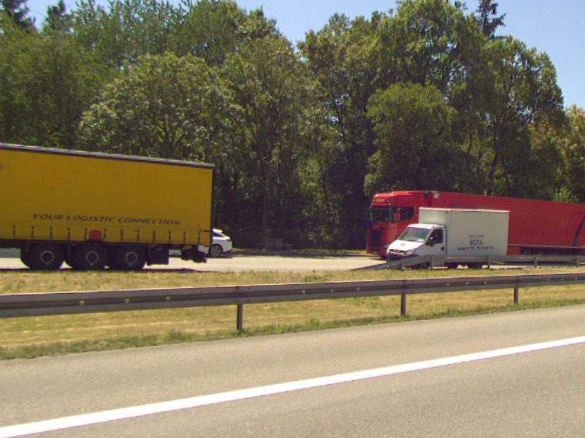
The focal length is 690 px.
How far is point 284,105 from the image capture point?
44.0 m

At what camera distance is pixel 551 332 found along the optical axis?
35.7 ft

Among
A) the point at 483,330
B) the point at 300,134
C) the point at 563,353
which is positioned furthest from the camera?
the point at 300,134

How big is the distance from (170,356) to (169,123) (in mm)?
30440

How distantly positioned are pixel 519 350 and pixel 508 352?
24cm

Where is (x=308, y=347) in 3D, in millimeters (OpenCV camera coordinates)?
(235, 1721, 9508)

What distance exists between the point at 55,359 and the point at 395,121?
39257 mm

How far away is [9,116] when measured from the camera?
41.3 m

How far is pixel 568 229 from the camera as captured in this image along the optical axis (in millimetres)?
44241

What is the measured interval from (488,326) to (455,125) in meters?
40.5

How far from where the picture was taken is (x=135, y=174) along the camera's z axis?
78.9 feet

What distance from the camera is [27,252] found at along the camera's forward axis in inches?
903

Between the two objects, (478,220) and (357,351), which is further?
(478,220)

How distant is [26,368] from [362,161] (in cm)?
4740

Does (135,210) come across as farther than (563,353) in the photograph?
Yes

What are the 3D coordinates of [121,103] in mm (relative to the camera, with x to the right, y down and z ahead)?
(-10091, -6645, 42184)

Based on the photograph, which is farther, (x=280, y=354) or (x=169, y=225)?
(x=169, y=225)

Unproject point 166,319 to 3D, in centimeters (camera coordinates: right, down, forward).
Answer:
(-286, 222, 1593)

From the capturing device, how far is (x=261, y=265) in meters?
28.4

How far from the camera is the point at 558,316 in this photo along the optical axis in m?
13.3

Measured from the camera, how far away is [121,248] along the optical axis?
943 inches

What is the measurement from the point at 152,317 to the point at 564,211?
115 ft

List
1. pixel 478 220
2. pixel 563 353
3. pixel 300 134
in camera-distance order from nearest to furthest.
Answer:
pixel 563 353
pixel 478 220
pixel 300 134
